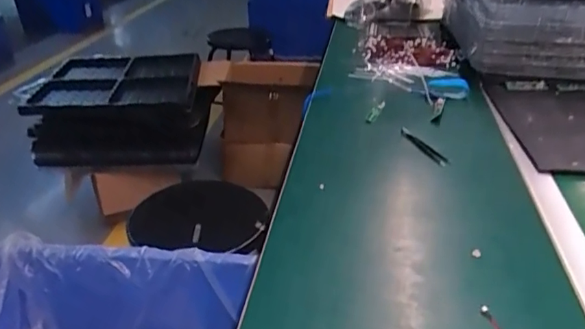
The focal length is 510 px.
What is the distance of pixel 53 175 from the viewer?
4.926ft

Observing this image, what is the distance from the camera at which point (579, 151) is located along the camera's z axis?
0.817 metres

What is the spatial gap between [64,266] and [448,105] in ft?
2.324

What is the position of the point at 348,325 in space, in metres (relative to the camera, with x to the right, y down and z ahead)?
(0.054, 0.157, 0.485)

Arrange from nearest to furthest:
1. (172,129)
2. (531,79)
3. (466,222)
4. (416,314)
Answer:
(416,314)
(466,222)
(531,79)
(172,129)

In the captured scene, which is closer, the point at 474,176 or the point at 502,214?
the point at 502,214

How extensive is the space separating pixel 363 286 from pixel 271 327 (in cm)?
11.3

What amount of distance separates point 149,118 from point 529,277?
1154 millimetres

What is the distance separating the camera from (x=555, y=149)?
0.821 meters

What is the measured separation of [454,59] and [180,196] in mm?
683

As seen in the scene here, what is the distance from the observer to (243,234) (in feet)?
3.392

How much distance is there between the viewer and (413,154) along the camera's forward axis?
0.785 meters

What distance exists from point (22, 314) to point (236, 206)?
17.24 inches

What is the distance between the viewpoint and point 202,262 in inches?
31.38

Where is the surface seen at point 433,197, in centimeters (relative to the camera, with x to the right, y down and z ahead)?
(19.6, 4.5, 69.8)

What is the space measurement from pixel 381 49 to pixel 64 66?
112.1 cm

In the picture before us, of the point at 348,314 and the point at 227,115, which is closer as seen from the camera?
the point at 348,314

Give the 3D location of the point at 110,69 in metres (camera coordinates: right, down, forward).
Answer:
(-0.583, -0.303, 1.636)

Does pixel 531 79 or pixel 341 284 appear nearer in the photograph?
pixel 341 284

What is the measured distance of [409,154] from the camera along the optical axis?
0.787 metres

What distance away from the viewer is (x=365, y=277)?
21.76 inches

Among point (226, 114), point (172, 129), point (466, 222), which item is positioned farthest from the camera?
point (226, 114)

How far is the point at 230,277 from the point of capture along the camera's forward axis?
0.792m
